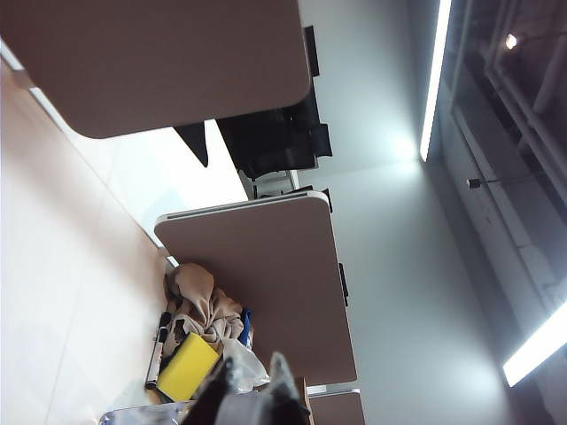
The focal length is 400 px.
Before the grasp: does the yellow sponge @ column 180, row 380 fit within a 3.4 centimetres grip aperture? no
